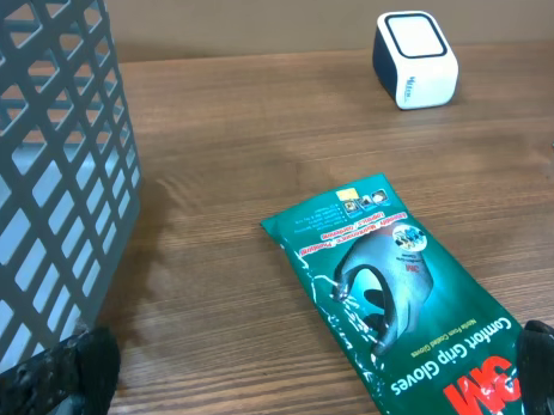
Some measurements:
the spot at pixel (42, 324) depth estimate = 221 mm
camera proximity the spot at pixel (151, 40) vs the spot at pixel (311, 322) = the spot at pixel (311, 322)
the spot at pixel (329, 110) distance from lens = 515 mm
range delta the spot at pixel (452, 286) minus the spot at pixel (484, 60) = -307 mm
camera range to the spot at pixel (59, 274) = 235 mm
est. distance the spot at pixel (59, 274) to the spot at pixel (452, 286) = 279 mm
